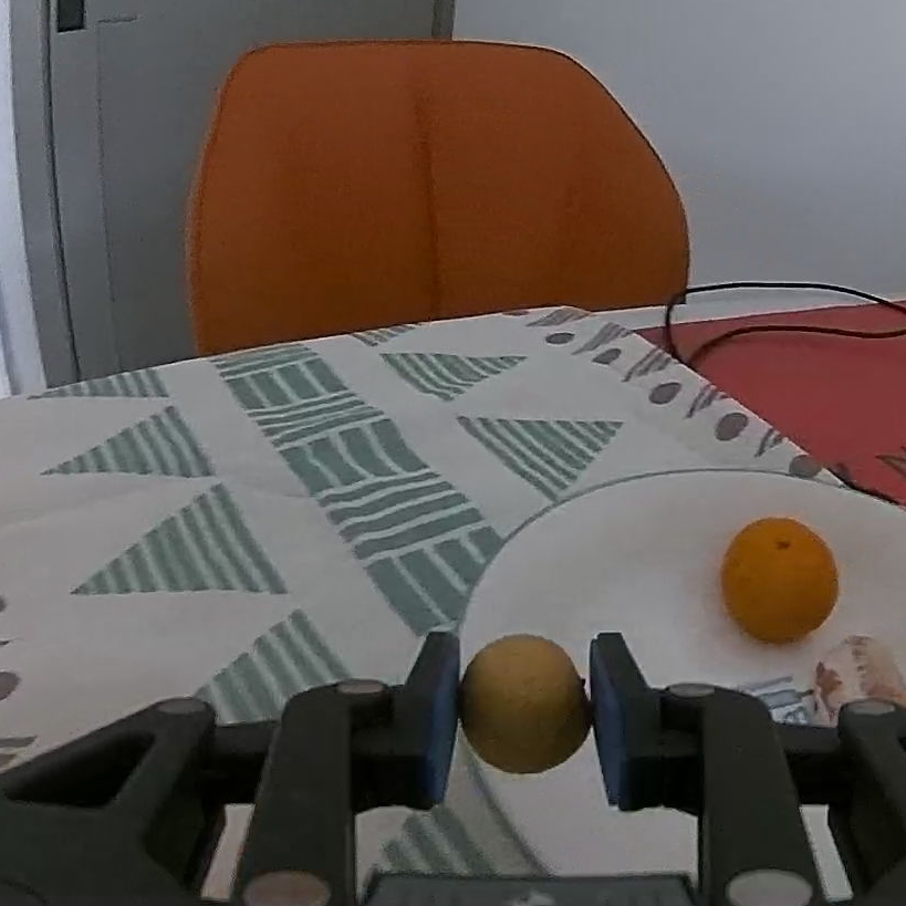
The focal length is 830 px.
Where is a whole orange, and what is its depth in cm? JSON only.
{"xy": [777, 579], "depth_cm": 26.0}
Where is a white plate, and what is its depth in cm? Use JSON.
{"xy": [627, 516], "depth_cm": 28.4}
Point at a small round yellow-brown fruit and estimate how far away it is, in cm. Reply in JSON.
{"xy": [522, 704], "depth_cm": 12.7}
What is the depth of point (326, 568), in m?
0.288
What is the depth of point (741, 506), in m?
0.296
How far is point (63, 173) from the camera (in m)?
1.286
